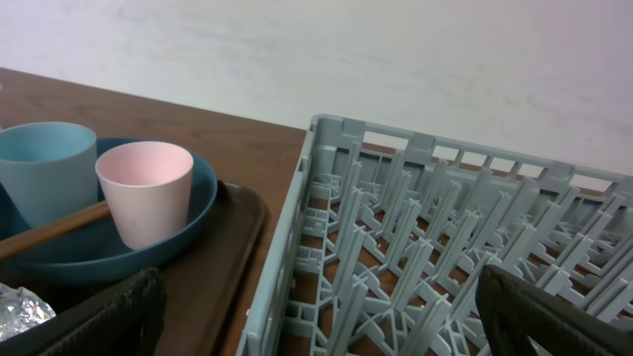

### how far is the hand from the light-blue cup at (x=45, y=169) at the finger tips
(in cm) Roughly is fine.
Roughly 26 centimeters.

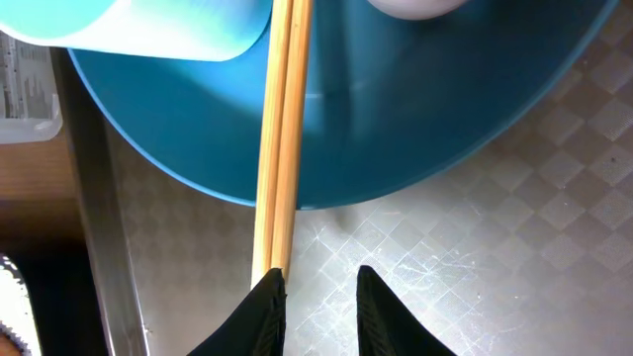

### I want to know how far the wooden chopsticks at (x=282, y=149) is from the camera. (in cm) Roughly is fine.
Roughly 11 centimeters.

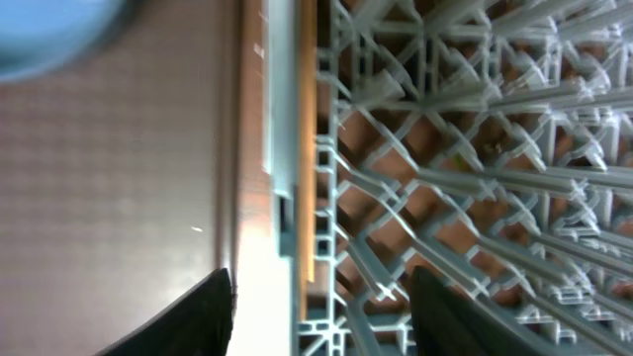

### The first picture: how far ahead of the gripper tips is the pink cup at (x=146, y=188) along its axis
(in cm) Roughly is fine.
Roughly 15 centimeters.

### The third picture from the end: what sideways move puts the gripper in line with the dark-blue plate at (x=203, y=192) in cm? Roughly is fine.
Left: 12 centimeters.

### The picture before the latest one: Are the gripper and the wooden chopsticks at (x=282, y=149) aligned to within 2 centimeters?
No.

